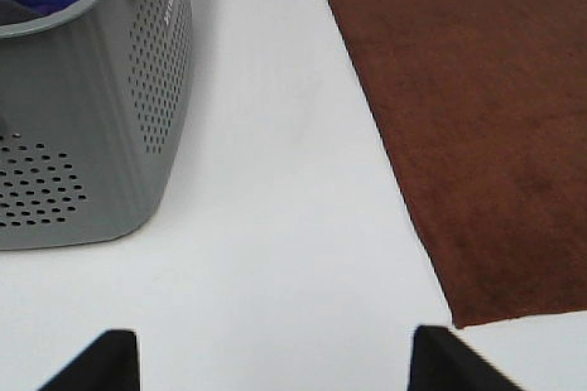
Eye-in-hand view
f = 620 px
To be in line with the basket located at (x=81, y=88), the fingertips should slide 11 centimetres left.
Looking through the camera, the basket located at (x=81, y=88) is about 36 centimetres away.
